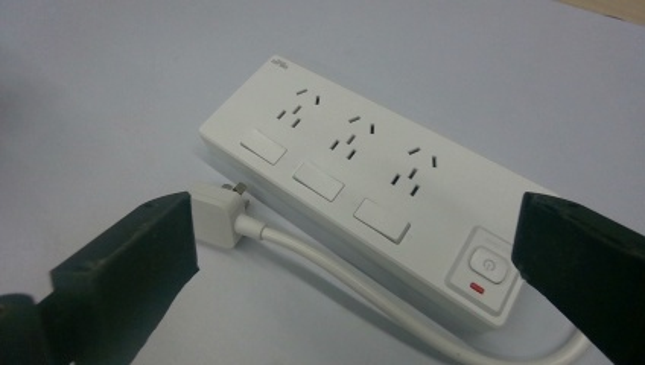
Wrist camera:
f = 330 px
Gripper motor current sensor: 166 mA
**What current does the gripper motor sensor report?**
166 mA

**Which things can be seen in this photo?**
A white power strip with its cable and plug, and the dark fingers of a gripper.

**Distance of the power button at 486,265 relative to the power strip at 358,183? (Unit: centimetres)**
8.0 centimetres

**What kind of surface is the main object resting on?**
It is resting on a plain, smooth, pale grey surface.

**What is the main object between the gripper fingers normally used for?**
Powering several electrical devices from one outlet

